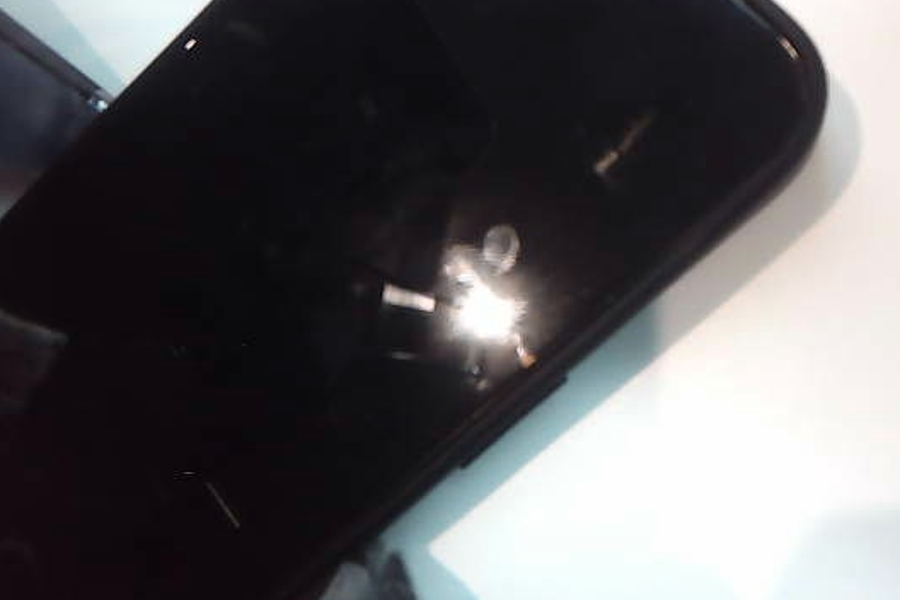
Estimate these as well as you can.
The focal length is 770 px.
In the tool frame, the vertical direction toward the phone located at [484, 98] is up.
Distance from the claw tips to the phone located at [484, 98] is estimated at 0.060 m.
